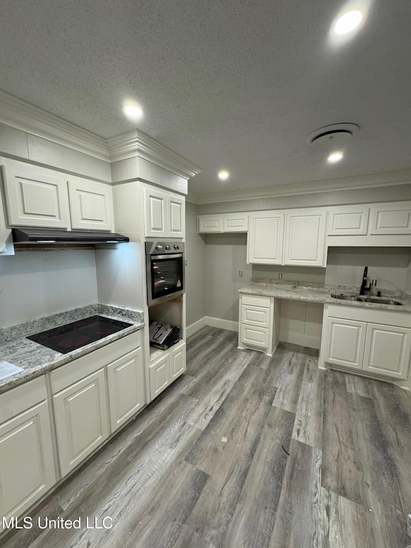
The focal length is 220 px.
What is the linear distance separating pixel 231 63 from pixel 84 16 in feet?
2.03

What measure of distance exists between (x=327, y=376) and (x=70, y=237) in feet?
10.5

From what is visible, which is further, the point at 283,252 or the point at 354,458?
the point at 283,252

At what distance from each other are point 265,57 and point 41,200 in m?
1.61

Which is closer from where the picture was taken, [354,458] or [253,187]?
[354,458]

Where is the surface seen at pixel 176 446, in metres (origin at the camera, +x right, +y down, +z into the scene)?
(-0.24, 1.44, 1.80)

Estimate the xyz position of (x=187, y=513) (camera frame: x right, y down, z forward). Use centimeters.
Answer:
(-11, 150, 135)

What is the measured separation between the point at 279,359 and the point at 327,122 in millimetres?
2849

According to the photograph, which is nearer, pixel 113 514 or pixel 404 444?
pixel 113 514

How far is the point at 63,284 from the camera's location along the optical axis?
1.98 m

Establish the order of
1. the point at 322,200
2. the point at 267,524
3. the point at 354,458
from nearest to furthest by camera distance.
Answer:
the point at 267,524, the point at 354,458, the point at 322,200

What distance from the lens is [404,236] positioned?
258cm

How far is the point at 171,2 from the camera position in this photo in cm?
77

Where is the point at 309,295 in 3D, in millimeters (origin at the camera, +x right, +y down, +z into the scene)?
(1468, 298, 3039)

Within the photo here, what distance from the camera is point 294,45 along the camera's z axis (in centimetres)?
93

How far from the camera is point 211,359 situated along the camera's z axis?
315cm

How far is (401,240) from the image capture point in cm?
259

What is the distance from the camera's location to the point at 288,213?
3150 mm

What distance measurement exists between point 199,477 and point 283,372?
1674 millimetres

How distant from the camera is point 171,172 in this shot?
2176 millimetres

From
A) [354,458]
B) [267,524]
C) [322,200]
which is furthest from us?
[322,200]

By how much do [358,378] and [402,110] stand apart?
2822 millimetres

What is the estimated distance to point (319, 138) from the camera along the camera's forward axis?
1687 mm
